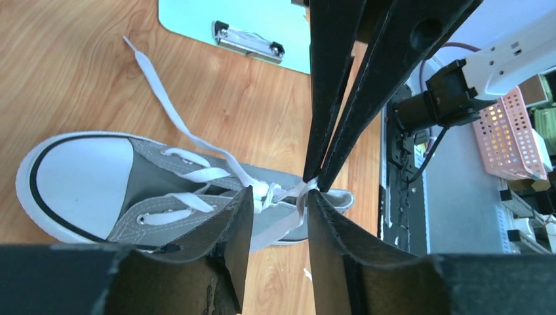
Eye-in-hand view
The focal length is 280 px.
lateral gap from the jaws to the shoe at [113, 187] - Left by 11.1 centimeters
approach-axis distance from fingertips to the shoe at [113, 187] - 2.2 centimeters
